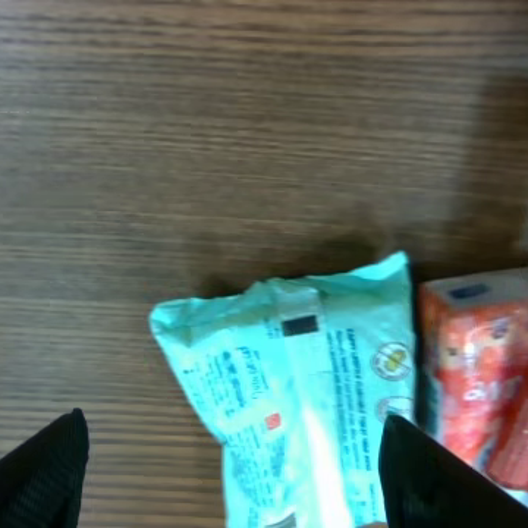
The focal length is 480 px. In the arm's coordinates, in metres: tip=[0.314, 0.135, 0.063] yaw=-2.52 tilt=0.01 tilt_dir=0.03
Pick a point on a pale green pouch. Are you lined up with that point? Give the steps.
Pale green pouch: at (291, 352)
Where the gripper would land: (235, 313)
Error right in the image ≈ 0.017 m
Error up in the image ≈ -0.011 m
Image right, in the arm's axes = (cos(yaw), sin(yaw)) = (cos(-2.52), sin(-2.52)) = (-0.813, -0.582)
Image up, in the arm's axes = (-sin(yaw), cos(yaw)) = (0.582, -0.813)
Move = error right × image right + error up × image up = 0.017 × (-0.813, -0.582) + (-0.011) × (0.582, -0.813) = (-0.020, -0.001) m
Target = tip + move = (0.314, 0.135) + (-0.020, -0.001) = (0.294, 0.134) m
Length of the move = √((-0.020)² + (-0.001)²) = 0.02002 m
Lined up (within 0.02 m)? 0.02002 ≥ 0.02, so no
